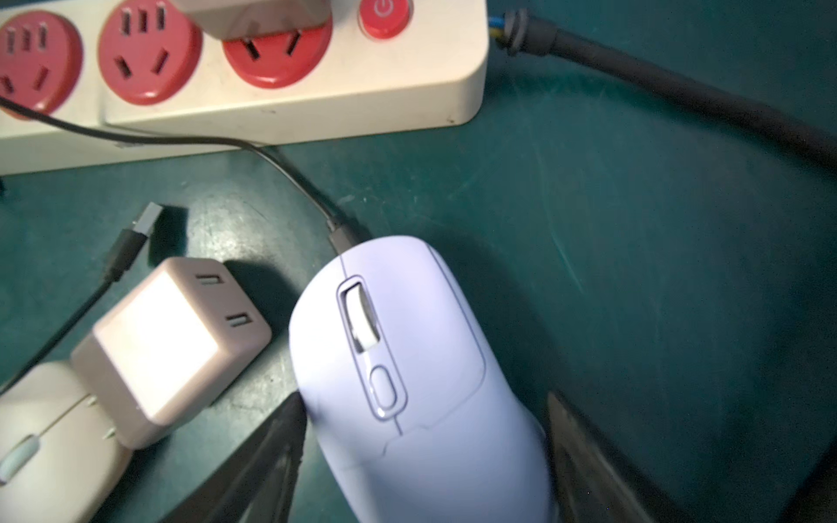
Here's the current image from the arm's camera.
the adapter at (253, 18) fingertip range: 126 mm
wrist-cam TCP alignment to the lilac mouse at (407, 362): left 3 mm, then up 27 mm
the power strip at (289, 113) in-plane TCP correction: left 46 mm, then up 82 mm
the power strip at (289, 113) approach depth from the fingertips: 50 mm
